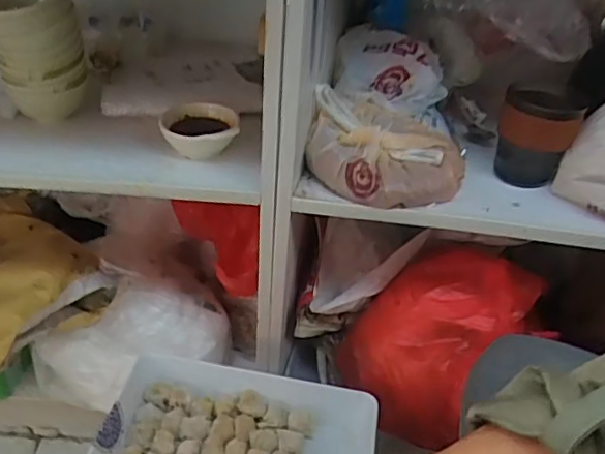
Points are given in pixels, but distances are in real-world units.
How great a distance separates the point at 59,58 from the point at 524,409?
622 millimetres

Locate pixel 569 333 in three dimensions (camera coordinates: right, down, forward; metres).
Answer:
(0.405, 0.163, 0.947)

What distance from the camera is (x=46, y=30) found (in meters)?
0.645

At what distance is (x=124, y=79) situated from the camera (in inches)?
34.80

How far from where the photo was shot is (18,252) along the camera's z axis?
0.955 m

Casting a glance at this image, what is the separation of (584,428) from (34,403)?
90.5cm

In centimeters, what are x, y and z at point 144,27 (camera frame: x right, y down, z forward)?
(-25.0, -31.4, 91.8)

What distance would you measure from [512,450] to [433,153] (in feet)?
1.348

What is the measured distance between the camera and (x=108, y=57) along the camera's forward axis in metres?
0.910

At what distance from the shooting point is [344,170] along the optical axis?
69.4cm

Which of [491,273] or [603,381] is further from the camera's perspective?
[491,273]

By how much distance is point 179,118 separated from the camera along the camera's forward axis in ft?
2.588

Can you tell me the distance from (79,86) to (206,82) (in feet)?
0.640

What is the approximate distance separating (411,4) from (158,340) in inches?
23.93

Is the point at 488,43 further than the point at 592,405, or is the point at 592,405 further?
the point at 488,43

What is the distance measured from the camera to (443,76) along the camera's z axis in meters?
0.751

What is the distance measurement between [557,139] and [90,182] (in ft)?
1.791

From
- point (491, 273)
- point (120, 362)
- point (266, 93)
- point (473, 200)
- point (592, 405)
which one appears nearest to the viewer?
point (592, 405)

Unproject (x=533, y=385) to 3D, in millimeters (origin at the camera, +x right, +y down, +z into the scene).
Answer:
(141, 98, 379)

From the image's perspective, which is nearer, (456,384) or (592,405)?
(592,405)

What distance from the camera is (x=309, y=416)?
748 millimetres

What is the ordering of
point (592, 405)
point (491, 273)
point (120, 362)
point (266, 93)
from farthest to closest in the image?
1. point (120, 362)
2. point (491, 273)
3. point (266, 93)
4. point (592, 405)

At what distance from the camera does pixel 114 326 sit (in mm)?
912
